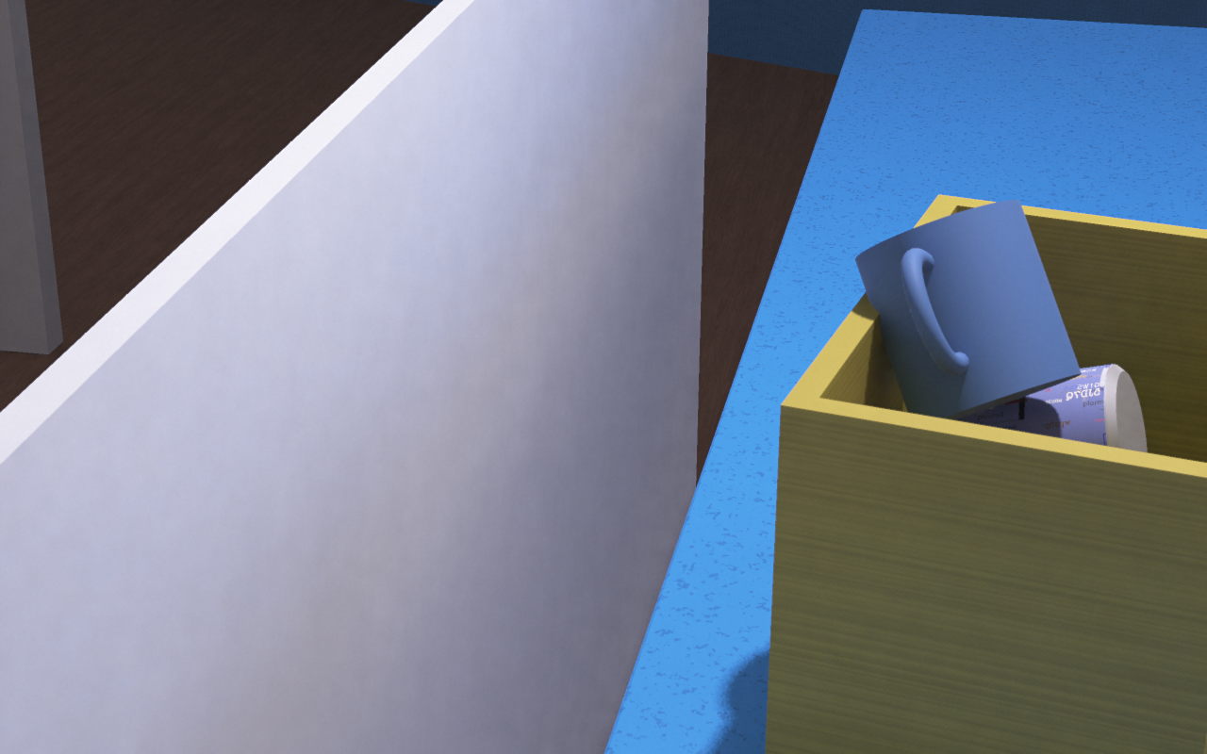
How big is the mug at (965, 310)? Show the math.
Physical size ≈ 9.3 cm
Edge pixels: (933, 220), (998, 404)
Apparent size = √((998 − 933)² + (404 − 220)²) = 195 px
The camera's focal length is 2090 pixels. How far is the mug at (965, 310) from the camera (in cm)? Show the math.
Depth = focal length × physical size / apparent size = 2090 × 9.3 / 195 = 99.7 cm
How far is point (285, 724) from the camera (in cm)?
112.8
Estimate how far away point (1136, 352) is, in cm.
116.0
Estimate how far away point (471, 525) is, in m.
1.513
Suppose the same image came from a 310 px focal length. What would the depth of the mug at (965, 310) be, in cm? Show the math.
Depth = focal length × physical size / apparent size = 310 × 9.3 / 195 = 14.8 cm
